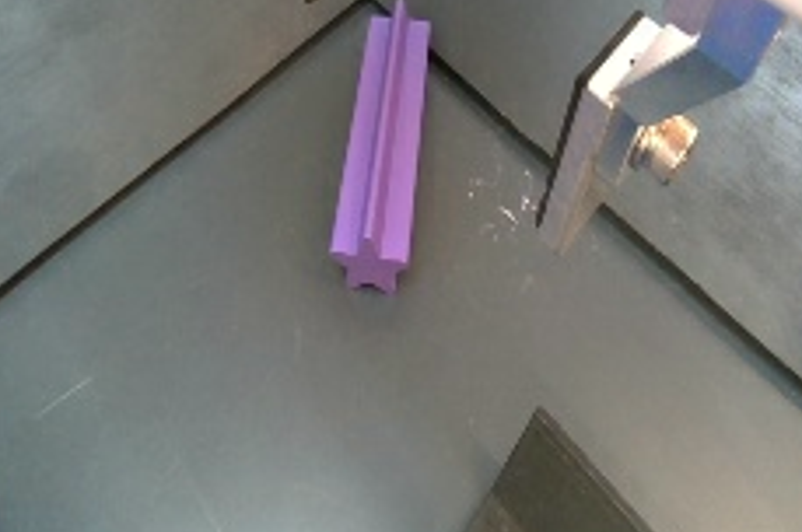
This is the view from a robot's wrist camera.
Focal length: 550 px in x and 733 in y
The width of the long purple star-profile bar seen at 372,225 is 0.040 metres.
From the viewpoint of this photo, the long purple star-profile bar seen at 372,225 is 0.292 metres away.
